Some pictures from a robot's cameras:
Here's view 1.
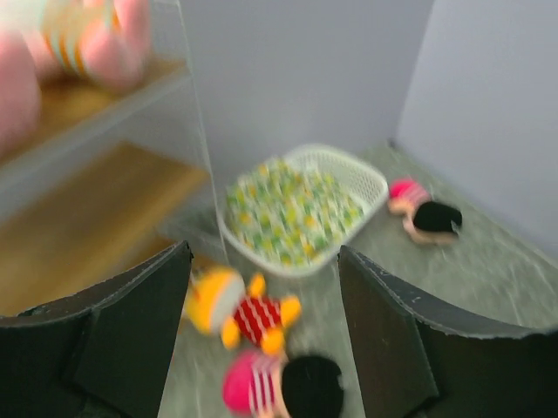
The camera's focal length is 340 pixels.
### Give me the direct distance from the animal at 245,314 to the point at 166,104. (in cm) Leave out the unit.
34.2

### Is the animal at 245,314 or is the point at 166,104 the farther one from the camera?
animal at 245,314

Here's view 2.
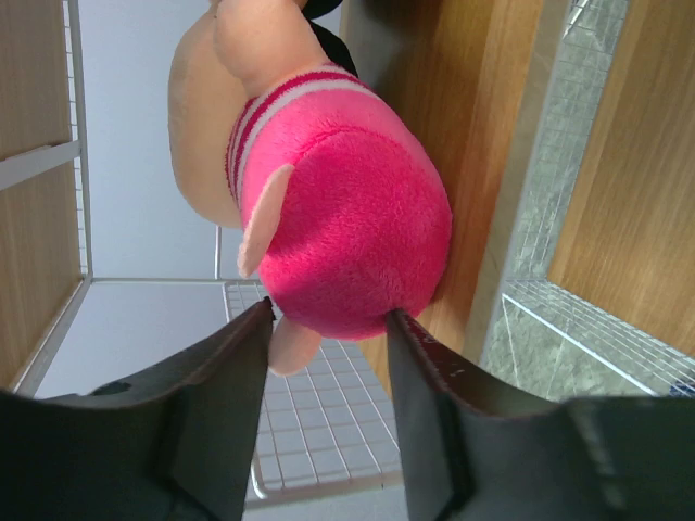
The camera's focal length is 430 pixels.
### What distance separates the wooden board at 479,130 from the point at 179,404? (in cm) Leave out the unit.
11.7

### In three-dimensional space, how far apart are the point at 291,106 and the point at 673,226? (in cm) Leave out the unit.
30.7

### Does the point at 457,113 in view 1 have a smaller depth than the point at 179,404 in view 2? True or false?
False.

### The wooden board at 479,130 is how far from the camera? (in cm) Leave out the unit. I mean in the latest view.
13.7

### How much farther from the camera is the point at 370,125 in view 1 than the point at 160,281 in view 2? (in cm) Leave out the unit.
38.9

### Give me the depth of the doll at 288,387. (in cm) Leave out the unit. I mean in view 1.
46.1

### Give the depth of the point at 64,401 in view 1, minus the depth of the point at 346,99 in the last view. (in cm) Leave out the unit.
-6.1

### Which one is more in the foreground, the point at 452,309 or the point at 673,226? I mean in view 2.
point at 452,309

